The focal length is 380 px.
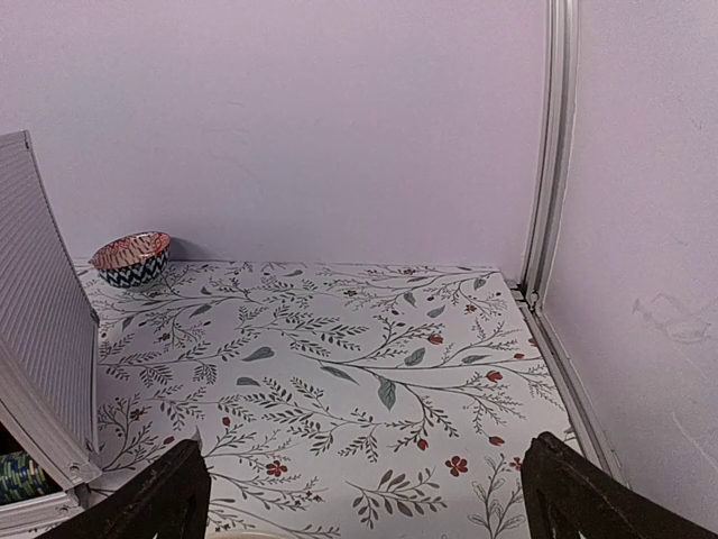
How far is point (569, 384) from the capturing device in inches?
13.11

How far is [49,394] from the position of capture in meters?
0.16

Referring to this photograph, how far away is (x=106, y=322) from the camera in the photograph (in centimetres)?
39.2

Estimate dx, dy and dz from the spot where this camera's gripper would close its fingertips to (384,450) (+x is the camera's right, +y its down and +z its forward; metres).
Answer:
(0.016, 0.080, 0.161)

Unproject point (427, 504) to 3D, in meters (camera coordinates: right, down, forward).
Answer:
(0.043, 0.153, 0.212)

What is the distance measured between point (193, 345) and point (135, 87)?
14.53 inches

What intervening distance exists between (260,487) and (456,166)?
0.41 metres

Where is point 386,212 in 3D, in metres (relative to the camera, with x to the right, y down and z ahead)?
(0.033, -0.070, 0.491)

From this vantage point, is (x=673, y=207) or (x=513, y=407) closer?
(x=673, y=207)

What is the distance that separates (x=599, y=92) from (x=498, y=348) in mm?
291

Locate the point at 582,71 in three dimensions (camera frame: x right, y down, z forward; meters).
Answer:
(0.257, -0.226, 0.351)

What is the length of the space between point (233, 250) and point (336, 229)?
0.507ft

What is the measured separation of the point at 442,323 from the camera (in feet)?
1.29

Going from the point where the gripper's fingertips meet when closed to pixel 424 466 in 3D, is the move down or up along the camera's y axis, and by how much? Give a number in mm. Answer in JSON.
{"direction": "down", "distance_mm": 87}

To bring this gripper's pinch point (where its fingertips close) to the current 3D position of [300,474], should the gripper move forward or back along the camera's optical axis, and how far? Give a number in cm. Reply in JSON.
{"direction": "forward", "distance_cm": 14.2}

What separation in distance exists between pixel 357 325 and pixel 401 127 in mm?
239

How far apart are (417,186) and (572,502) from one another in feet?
1.42

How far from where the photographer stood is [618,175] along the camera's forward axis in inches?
11.93

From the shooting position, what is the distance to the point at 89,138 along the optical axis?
1.532ft

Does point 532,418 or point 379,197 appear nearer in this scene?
point 532,418

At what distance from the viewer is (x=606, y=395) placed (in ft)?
1.02

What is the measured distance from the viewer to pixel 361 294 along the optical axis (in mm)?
453

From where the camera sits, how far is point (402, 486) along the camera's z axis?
226 mm

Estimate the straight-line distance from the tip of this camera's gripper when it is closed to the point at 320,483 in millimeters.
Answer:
167

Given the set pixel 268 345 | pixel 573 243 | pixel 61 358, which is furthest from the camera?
pixel 573 243

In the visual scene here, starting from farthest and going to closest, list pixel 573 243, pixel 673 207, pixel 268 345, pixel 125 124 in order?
pixel 125 124 → pixel 573 243 → pixel 268 345 → pixel 673 207
